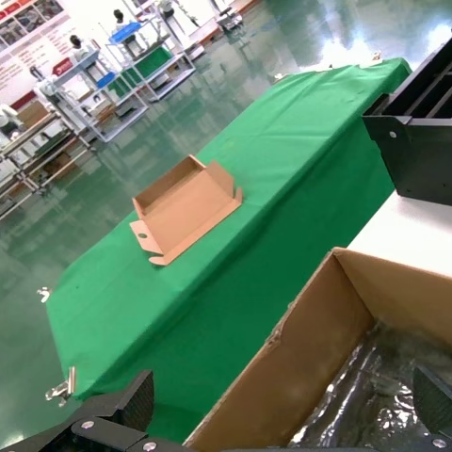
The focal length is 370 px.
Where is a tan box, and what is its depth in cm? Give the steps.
Location: (191, 198)
Opposite edges: (138, 241), (225, 170)
Size in pixels = √((225 - 138)² + (241 - 170)²) = 112 px
Actual size ≈ 29.6 cm
Distance from the camera = focal length × actual size / size in pixels = 370 × 29.6 / 112 = 97.8 cm
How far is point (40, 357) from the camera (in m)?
2.65
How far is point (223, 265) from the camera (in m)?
0.83
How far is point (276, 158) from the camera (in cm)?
100.3
